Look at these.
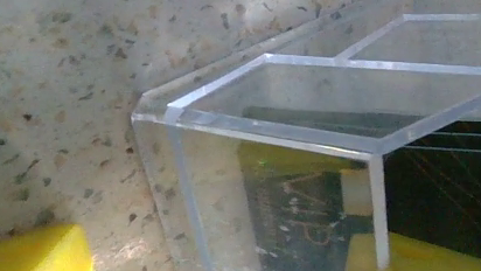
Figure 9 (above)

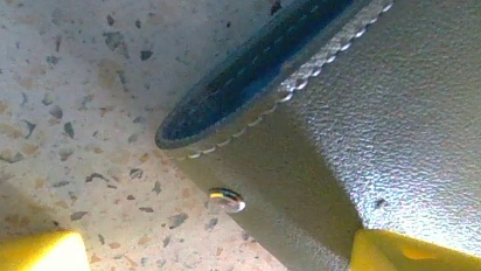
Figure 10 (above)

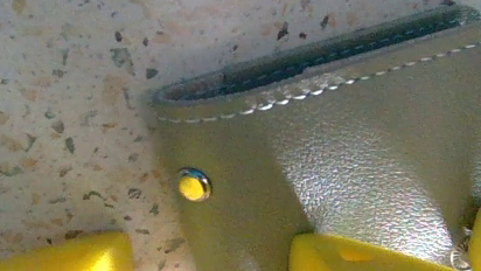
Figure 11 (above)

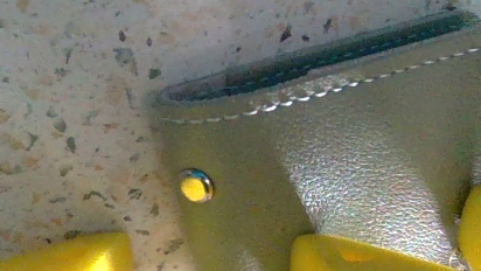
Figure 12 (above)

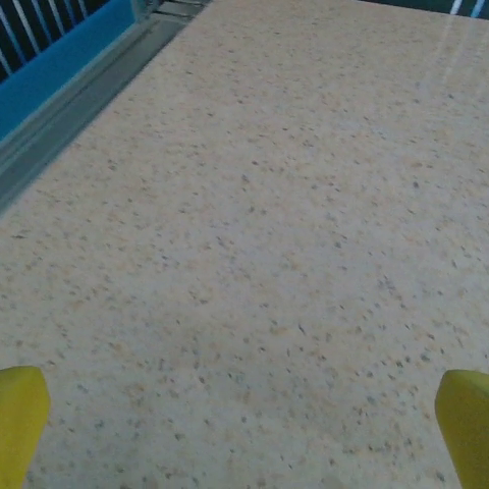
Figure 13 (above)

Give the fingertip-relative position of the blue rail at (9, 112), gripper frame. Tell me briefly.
Approximately 20.2cm to the left, 1.9cm up and 28.5cm forward.
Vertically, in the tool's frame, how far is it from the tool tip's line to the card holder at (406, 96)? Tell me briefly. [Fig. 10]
Approximately 3.4cm up.
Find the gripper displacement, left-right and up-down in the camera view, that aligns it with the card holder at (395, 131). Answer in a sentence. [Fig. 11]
It needs 3.3cm to the right and 2.8cm up.
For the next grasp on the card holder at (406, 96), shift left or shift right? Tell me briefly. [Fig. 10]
Right, judging by the image.
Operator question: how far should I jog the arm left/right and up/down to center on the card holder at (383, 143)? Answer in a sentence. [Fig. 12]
Jog 3.1cm to the right and 2.6cm up.
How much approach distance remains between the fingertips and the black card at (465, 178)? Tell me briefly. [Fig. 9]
1.6cm forward.
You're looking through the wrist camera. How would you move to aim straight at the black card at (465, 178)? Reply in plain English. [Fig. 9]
5.7cm to the right and 0.7cm up in the end effector's frame.
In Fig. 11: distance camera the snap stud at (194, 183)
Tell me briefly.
7.8cm or so.
